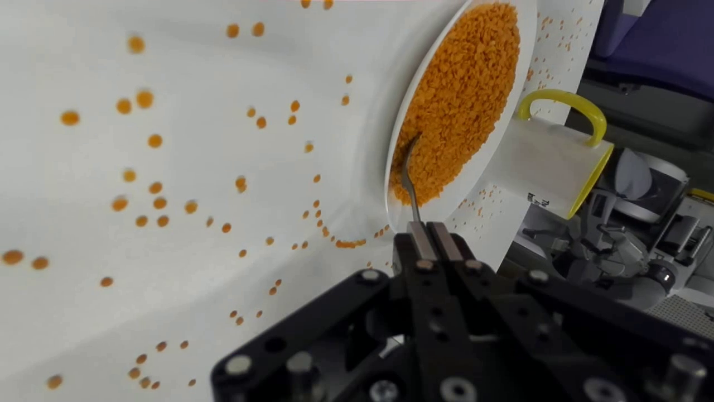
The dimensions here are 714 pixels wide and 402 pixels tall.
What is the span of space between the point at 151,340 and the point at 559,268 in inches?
68.50

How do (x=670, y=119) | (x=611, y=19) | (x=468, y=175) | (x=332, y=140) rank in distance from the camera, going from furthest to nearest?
1. (x=670, y=119)
2. (x=611, y=19)
3. (x=468, y=175)
4. (x=332, y=140)

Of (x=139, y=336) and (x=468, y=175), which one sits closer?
(x=139, y=336)

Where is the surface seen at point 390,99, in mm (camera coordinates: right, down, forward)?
(22, -57, 216)

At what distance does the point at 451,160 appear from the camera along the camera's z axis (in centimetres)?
28.8

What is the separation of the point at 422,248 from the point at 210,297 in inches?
4.10

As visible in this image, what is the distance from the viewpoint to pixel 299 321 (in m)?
0.099

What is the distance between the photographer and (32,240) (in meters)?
0.111

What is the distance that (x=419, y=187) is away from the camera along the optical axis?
0.285 m

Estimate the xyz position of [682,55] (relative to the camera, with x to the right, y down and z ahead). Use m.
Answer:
(1.086, -0.475, 1.254)

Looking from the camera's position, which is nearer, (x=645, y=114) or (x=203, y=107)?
(x=203, y=107)

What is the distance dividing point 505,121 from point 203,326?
0.291 m

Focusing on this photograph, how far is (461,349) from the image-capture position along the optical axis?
82 millimetres

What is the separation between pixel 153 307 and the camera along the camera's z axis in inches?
6.15

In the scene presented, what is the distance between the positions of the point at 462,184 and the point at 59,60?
0.989 ft

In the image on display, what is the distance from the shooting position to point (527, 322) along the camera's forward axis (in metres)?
0.092

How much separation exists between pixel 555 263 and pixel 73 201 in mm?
1770

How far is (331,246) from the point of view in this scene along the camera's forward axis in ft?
0.796

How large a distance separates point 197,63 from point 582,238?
4.087 feet

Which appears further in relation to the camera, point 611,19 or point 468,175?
point 611,19

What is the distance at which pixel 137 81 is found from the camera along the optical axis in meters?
0.113

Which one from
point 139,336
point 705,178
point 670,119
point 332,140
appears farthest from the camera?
point 670,119

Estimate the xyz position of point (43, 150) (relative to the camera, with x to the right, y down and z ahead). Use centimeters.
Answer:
(-8.3, -1.3, 10.3)
